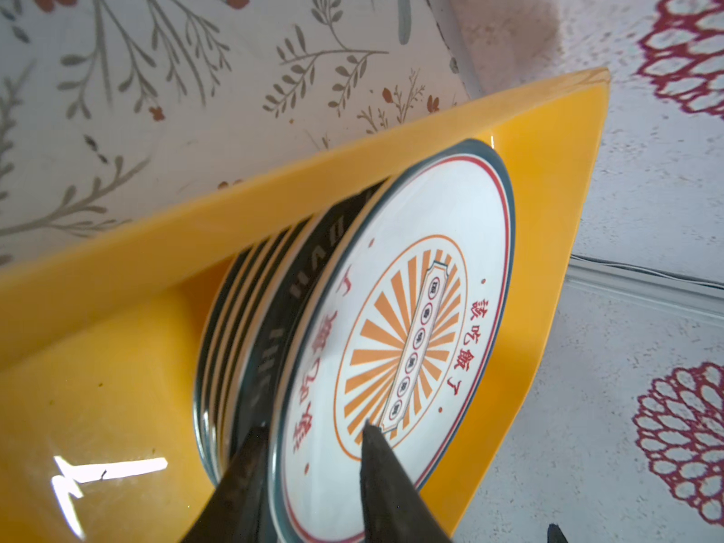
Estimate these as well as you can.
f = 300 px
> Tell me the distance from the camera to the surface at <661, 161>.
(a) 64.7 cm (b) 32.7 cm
(b)
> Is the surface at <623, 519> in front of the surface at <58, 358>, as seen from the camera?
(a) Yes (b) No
(b)
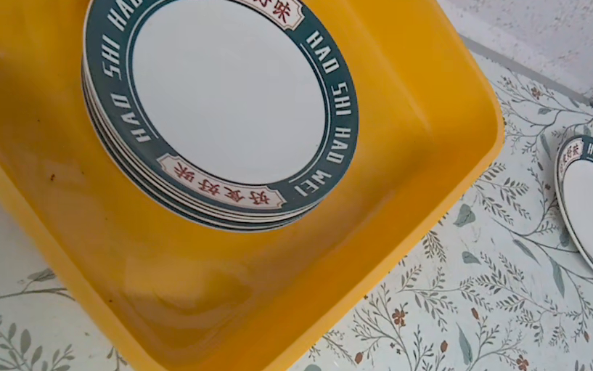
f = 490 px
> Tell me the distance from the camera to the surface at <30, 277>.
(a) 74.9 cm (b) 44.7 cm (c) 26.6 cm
(c)
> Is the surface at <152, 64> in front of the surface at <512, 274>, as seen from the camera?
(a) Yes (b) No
(a)
